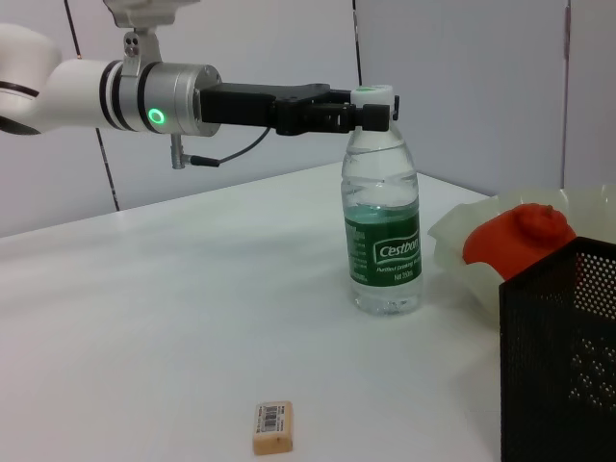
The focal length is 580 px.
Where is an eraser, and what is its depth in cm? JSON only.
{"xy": [271, 425], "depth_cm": 34.4}
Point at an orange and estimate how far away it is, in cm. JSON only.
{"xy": [520, 235], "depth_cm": 44.6}
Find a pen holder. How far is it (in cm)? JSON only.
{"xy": [558, 356], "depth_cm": 25.5}
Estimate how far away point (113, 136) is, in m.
0.83
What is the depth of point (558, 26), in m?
0.57
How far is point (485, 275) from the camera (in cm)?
40.4
